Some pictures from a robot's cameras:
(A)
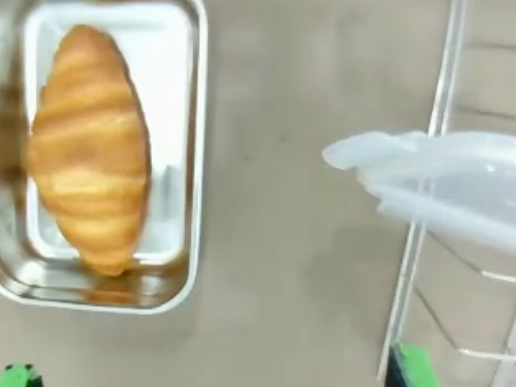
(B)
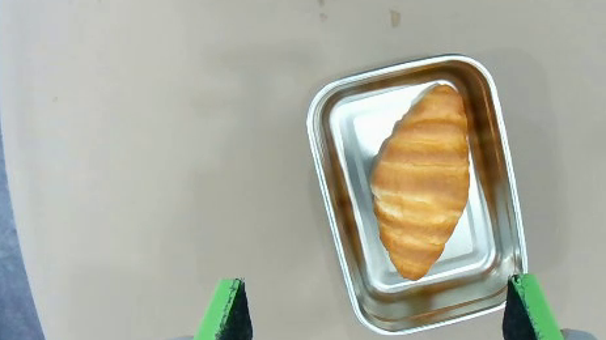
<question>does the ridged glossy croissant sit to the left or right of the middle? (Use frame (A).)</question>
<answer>left</answer>
